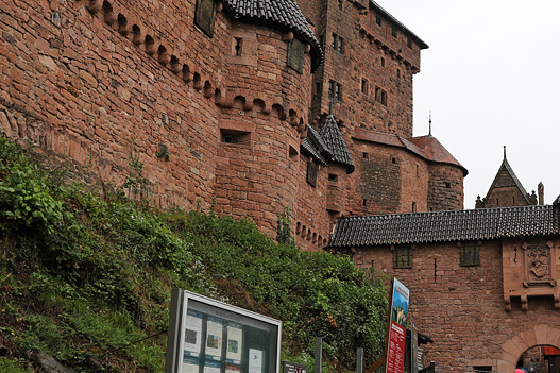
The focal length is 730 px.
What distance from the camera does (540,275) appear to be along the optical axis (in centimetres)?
2158

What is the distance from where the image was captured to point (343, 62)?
3880 cm

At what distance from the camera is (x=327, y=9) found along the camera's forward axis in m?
38.2

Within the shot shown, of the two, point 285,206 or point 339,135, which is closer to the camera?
point 285,206

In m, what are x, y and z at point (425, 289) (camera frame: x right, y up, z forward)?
(4.81, -3.42, 23.65)

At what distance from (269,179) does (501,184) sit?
33771 mm

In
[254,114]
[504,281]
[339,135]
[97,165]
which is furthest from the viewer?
[339,135]

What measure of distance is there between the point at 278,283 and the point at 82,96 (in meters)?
5.13

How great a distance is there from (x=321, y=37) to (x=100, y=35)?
2462 centimetres

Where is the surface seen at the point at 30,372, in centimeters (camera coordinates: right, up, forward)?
(-210, -159, 669)

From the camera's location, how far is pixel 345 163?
2710cm

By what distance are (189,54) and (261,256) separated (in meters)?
4.94

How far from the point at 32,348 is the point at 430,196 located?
3354 cm

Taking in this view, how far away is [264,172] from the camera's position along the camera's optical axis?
18.3m

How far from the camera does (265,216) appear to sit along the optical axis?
18.1 m

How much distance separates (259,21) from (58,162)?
7692mm

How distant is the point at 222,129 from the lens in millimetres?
18435

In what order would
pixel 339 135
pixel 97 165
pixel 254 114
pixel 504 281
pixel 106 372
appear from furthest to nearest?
pixel 339 135 > pixel 504 281 > pixel 254 114 > pixel 97 165 > pixel 106 372

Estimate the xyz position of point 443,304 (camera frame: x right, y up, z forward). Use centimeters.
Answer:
(531, -385, 2314)

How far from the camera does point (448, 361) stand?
2242cm

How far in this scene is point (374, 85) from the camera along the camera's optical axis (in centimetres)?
4077

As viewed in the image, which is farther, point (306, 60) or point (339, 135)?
point (339, 135)

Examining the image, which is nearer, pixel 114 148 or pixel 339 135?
pixel 114 148
